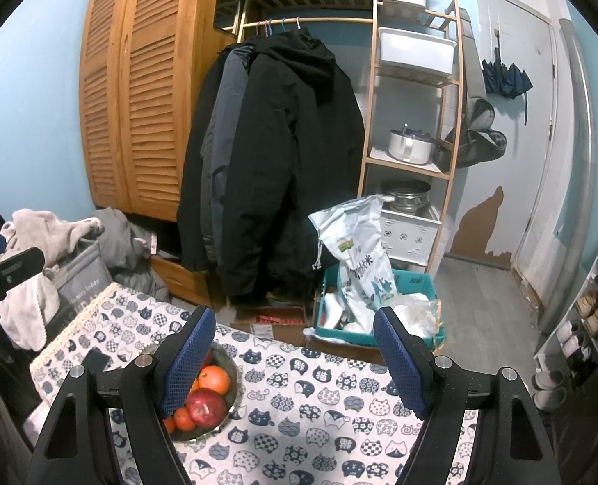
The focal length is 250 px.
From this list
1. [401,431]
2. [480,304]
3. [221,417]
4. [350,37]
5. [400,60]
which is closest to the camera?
[221,417]

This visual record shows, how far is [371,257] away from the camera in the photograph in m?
0.703

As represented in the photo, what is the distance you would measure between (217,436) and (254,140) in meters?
0.631

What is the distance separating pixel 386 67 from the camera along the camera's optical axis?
2.050 feet

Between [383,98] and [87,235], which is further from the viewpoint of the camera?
[383,98]

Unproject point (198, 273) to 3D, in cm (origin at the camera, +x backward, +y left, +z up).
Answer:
(-93.2, 39.4, -12.2)

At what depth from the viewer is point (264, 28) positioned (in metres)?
0.655

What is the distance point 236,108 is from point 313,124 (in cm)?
20.3

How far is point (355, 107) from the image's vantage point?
2.701ft

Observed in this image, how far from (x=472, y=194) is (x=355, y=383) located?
145.8 centimetres

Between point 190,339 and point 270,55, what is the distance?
2.244 ft

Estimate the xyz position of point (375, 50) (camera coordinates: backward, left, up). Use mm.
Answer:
(-587, -237, 589)

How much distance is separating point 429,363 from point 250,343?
492 millimetres

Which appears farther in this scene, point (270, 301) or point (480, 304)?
point (480, 304)

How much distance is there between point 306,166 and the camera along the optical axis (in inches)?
24.31

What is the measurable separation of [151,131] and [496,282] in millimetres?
2041

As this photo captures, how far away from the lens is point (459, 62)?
0.514 metres

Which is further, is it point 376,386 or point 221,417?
point 376,386

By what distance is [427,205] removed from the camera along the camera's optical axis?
2.699 feet

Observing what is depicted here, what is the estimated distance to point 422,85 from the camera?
78.1cm

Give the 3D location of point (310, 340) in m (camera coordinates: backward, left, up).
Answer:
(-0.623, -0.031, -0.254)

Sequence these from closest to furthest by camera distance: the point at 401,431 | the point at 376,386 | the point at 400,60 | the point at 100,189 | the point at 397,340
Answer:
the point at 397,340, the point at 401,431, the point at 376,386, the point at 400,60, the point at 100,189

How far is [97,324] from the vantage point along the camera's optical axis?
48.4 centimetres
